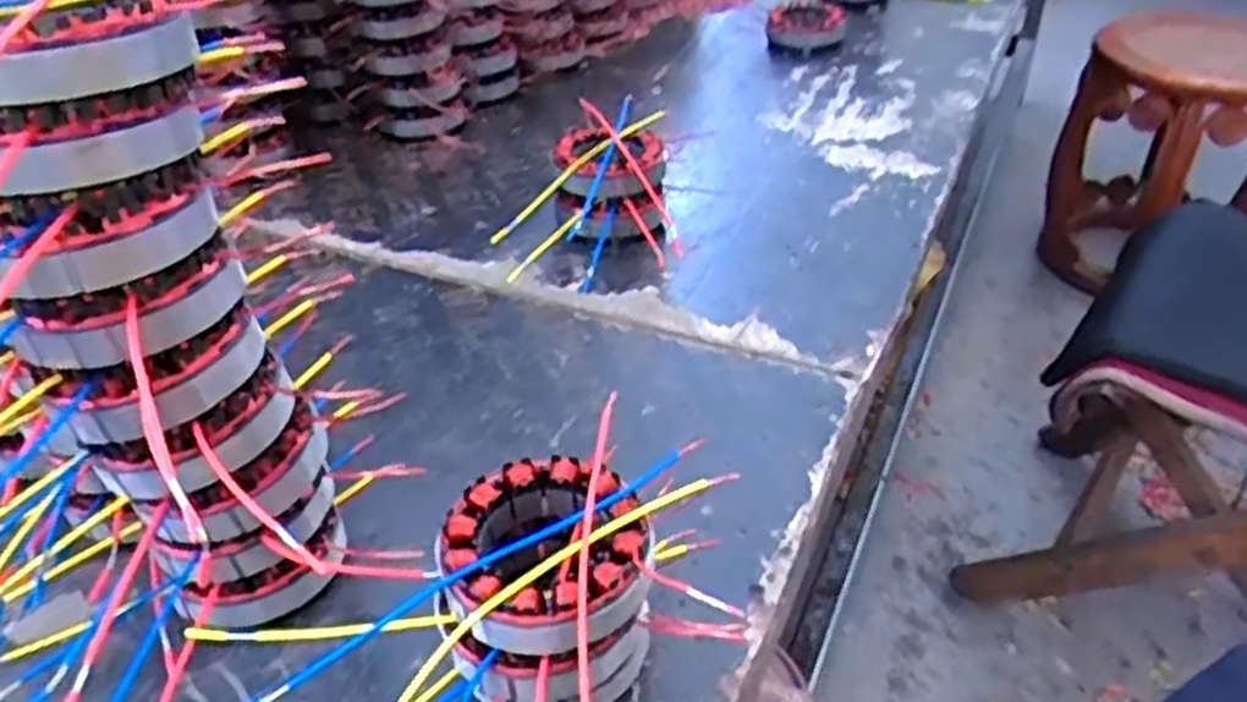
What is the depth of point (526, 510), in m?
0.391
